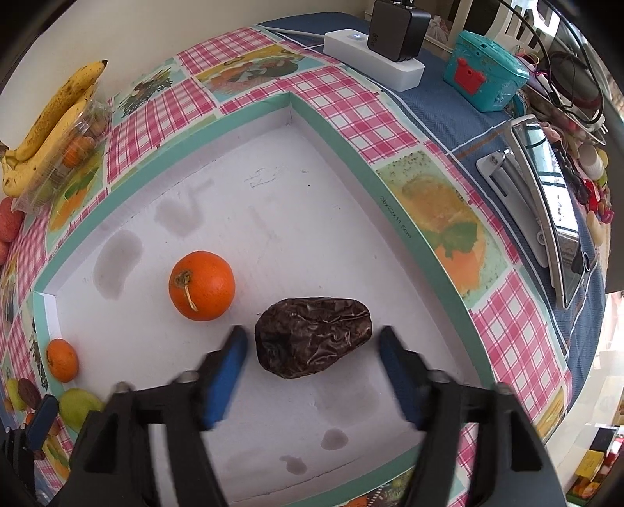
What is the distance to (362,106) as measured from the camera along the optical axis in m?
0.16

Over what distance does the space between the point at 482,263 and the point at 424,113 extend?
0.14 metres

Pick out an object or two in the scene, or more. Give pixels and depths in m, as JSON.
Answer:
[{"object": "wrinkled dark fruit", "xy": [313, 335], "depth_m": 0.097}]

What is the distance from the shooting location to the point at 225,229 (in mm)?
139

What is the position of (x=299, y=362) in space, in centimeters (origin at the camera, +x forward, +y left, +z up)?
(9.3, 0.5, -3.9)

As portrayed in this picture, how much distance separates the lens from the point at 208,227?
0.459 feet

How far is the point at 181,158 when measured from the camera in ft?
0.44

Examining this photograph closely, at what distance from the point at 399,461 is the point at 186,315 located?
136 mm

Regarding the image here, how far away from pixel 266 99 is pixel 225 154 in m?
0.05

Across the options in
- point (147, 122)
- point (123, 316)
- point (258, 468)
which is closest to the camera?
point (258, 468)

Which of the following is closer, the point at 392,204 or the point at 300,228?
the point at 392,204

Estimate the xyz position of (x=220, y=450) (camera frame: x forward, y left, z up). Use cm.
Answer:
(10.8, 5.6, -11.2)

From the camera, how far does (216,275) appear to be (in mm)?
106

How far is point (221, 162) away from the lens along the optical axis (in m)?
0.15

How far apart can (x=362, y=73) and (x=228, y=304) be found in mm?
254

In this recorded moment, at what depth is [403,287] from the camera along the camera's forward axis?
13.0cm

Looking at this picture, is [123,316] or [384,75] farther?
[384,75]

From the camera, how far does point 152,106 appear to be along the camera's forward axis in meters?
0.18
